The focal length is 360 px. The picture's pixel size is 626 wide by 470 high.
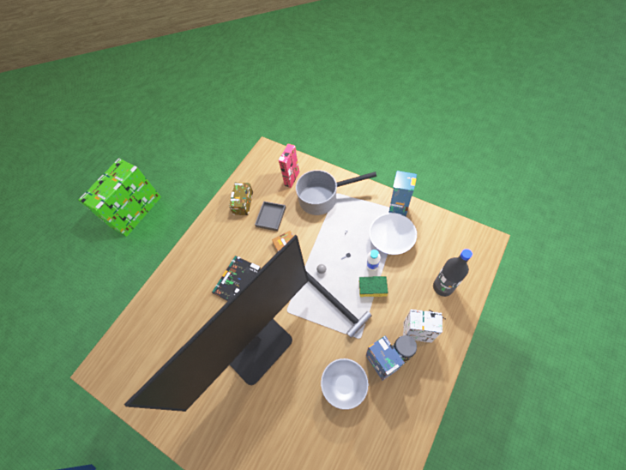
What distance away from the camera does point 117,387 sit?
4.221 ft

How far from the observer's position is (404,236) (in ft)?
4.784

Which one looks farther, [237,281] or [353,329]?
[237,281]

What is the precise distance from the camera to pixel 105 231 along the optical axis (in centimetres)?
244.7

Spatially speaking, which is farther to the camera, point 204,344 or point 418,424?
point 418,424

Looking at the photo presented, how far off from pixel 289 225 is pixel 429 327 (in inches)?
27.20

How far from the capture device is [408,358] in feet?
3.784

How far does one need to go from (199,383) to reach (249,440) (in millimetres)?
279

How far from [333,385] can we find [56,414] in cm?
166.9

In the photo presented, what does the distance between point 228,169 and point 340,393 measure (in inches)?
73.16

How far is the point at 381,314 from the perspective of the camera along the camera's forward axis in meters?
1.333

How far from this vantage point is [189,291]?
1.434 metres

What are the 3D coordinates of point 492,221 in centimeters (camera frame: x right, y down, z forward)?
(111.6, -8.3, 225.5)

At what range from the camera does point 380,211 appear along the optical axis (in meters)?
1.530

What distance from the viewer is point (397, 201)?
140.0 cm

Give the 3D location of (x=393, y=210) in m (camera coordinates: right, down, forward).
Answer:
(0.325, -0.099, 1.461)

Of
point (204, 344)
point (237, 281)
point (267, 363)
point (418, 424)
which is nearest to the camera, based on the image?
point (204, 344)

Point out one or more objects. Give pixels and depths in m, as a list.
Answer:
- monitor (231,337): 1.056 m
- jar (406,347): 1.148 m
- hammer (341,308): 1.326 m
- pot (322,190): 1.597 m
